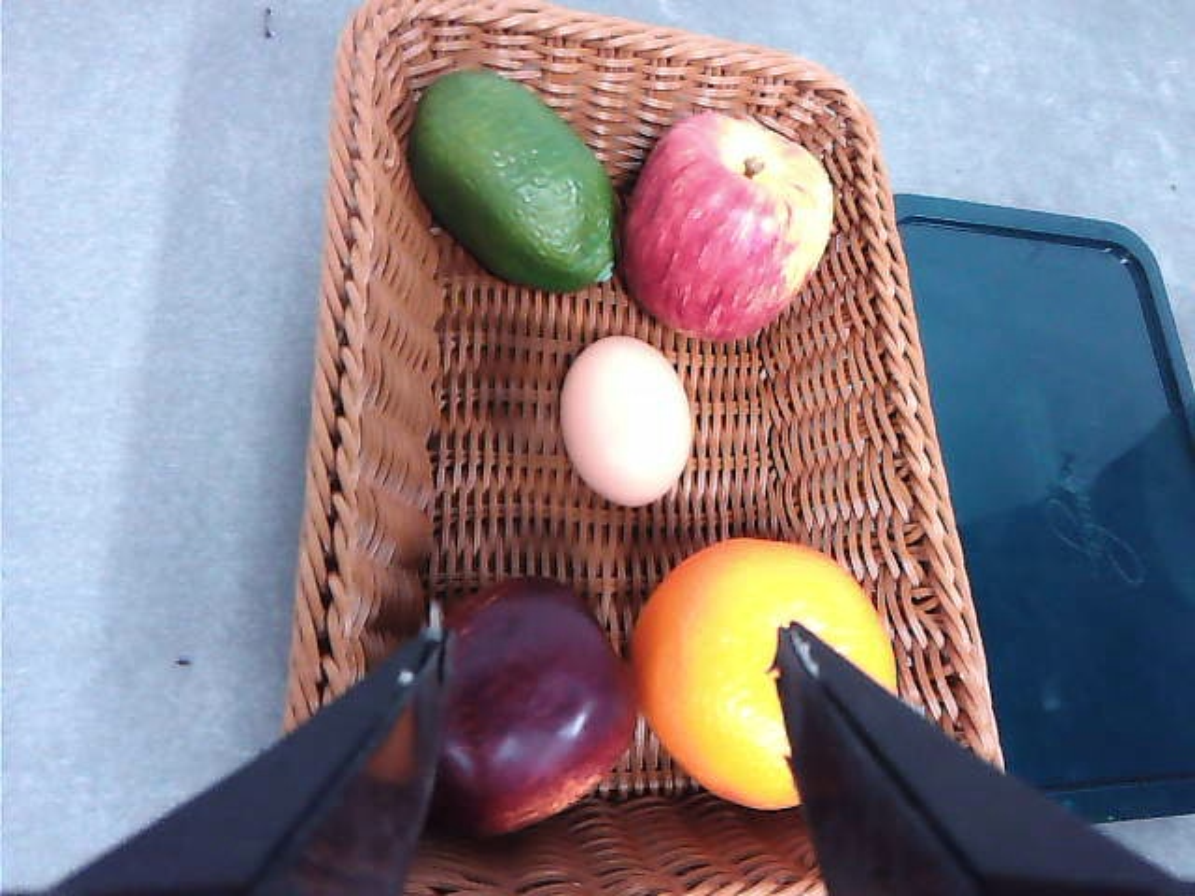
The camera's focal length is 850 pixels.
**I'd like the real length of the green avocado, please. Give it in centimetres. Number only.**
8.7

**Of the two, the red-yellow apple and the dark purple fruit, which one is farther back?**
red-yellow apple

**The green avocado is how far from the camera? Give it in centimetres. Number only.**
28.0

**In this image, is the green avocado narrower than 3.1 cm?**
No.

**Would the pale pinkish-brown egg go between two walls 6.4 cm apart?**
Yes.

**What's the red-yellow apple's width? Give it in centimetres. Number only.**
7.0

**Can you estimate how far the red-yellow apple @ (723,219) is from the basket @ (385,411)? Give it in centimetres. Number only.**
12.3

